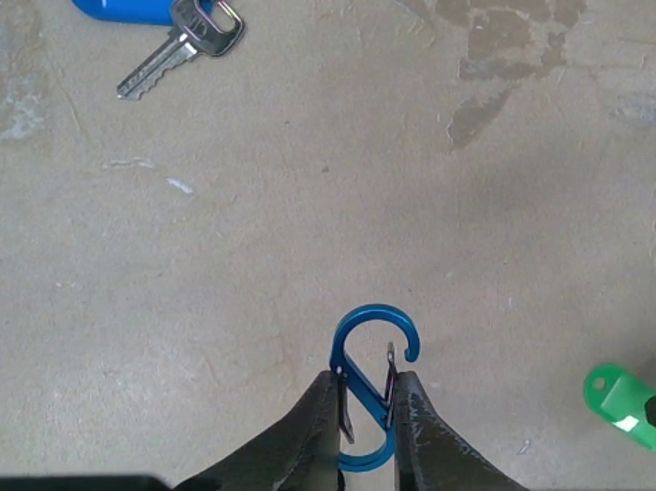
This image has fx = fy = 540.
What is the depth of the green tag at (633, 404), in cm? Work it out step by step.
Actual span ≈ 2.2 cm
Edges: (617, 428), (646, 386)
Span in pixels = √((646 − 617)² + (428 − 386)²) = 51 px
Depth = focal length × actual span ÷ span in pixels = 540 × 2.2 ÷ 51 = 23.3 cm
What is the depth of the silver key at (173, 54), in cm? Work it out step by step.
Actual span ≈ 5.1 cm
Edges: (129, 99), (226, 2)
Span in pixels = √((226 − 129)² + (99 − 2)²) = 137 px
Depth = focal length × actual span ÷ span in pixels = 540 × 5.1 ÷ 137 = 20.1 cm
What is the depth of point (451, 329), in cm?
21.5
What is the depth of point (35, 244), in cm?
18.6
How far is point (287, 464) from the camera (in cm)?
8.3
